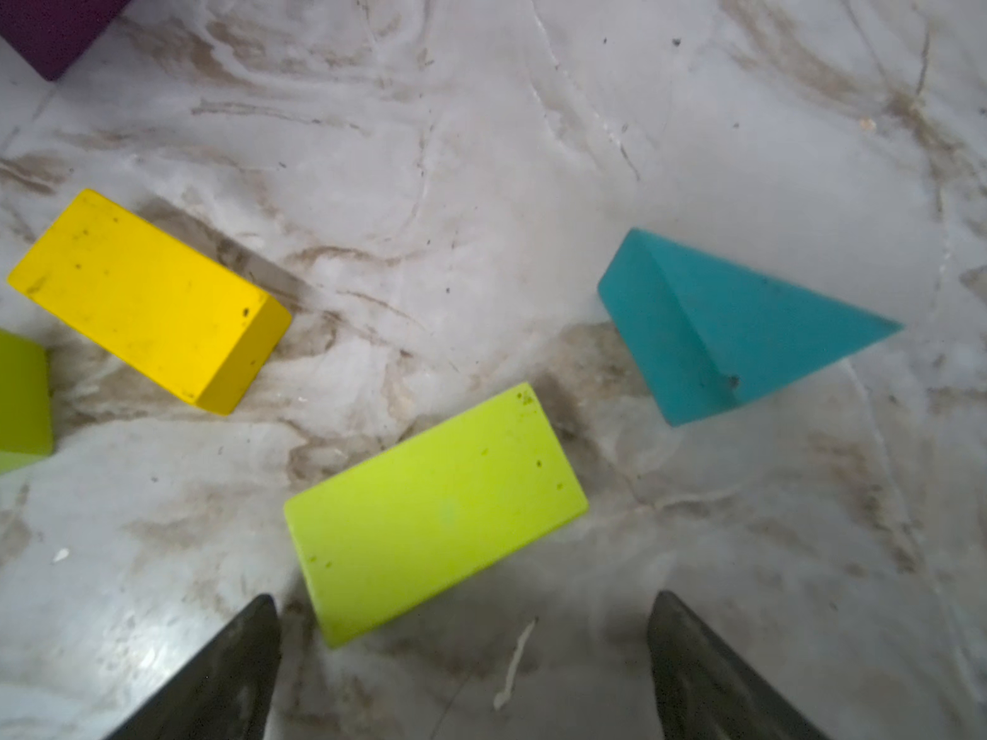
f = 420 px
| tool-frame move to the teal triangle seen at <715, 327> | Right: 50 mm, up: 57 mm and forward: 19 mm |
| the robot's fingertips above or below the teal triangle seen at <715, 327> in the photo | Below |
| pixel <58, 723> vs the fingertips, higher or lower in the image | Lower |
